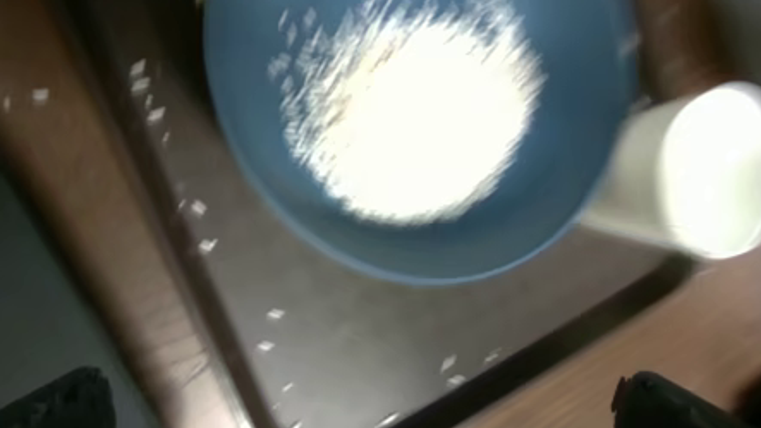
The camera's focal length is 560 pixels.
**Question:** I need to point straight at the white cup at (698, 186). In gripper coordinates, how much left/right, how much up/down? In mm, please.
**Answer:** right: 156 mm / down: 34 mm

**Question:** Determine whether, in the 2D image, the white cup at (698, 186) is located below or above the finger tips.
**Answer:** above

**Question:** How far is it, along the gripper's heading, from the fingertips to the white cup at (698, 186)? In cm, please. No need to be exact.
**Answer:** 17 cm

